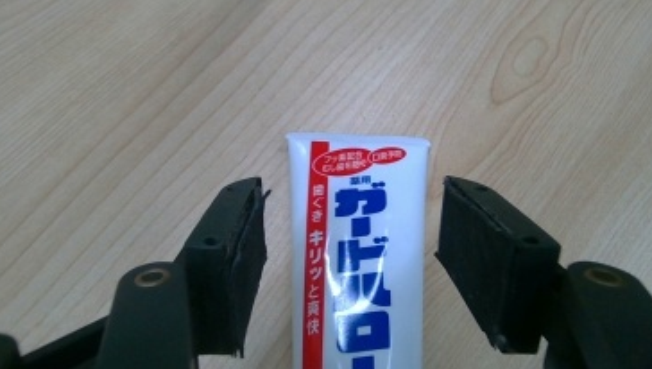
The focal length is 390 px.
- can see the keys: No.
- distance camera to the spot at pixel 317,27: 19 centimeters.
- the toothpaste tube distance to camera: 14 centimeters.
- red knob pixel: Not visible.
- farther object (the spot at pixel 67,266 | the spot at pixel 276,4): The spot at pixel 276,4.
